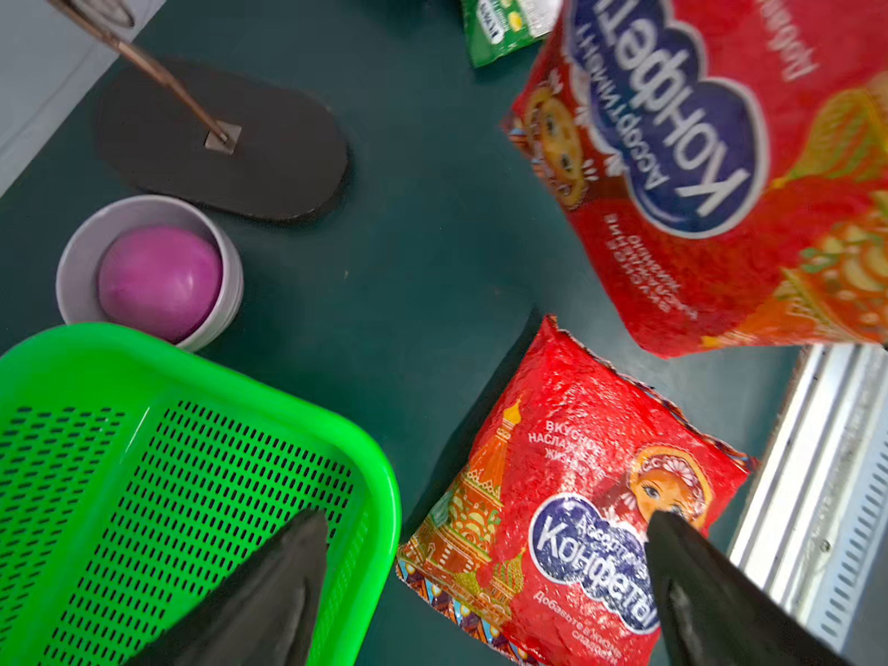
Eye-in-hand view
For the fingertips to be even with the red candy bag at column 524, row 553, the arm must advance 5 inches.
Centering the tool tip on the red candy bag at column 524, row 553 calls for a sideways translation of 1 inch right.
Seen from the hand camera, aiming at the red candy bag at column 524, row 553 calls for a shift down.
From the hand's current position, the pink ball is to the left.
